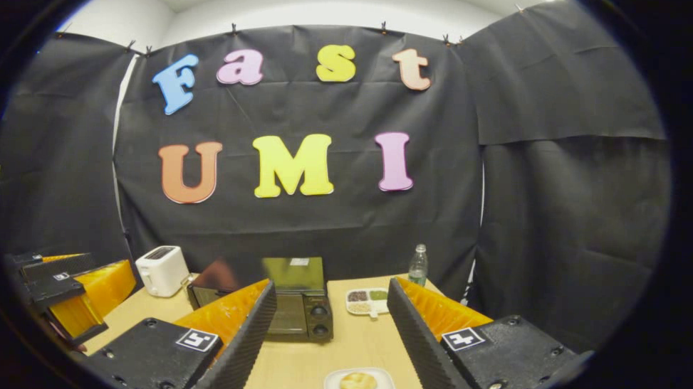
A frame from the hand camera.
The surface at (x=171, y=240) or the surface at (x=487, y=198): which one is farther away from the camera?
surface at (x=487, y=198)

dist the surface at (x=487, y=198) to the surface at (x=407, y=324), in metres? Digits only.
1.102

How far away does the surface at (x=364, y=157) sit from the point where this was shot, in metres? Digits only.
1.013

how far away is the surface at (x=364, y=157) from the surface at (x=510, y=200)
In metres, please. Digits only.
0.707

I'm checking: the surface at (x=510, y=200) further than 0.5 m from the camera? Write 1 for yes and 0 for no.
1

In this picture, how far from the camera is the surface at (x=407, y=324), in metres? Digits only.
0.099

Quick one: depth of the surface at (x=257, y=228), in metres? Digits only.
0.934

